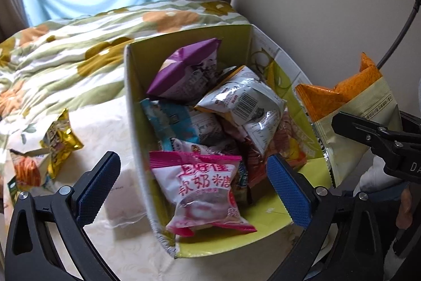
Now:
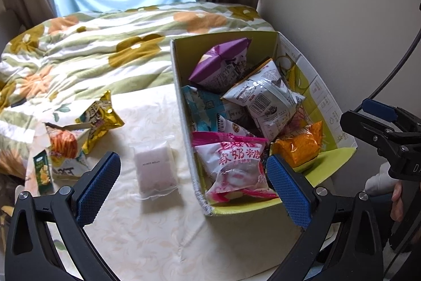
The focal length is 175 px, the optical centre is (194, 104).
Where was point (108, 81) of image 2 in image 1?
[78, 93]
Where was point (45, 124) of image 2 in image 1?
[10, 150]
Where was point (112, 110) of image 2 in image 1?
[70, 130]
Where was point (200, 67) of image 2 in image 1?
[160, 76]
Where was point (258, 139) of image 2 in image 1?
[229, 159]
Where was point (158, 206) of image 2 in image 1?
[130, 233]
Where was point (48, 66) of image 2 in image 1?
[21, 80]
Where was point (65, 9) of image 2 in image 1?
[36, 18]
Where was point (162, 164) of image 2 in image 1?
[126, 189]
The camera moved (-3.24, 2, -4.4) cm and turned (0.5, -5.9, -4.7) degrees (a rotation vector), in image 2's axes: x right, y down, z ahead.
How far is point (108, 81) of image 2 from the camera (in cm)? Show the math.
Match in image 1: (78, 93)
Lens distortion: too large to triangulate
Depth by eye ≈ 66.6 cm
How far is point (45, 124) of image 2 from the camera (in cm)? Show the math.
Match in image 1: (10, 150)
Lens distortion: too large to triangulate
Depth by eye ≈ 25.0 cm
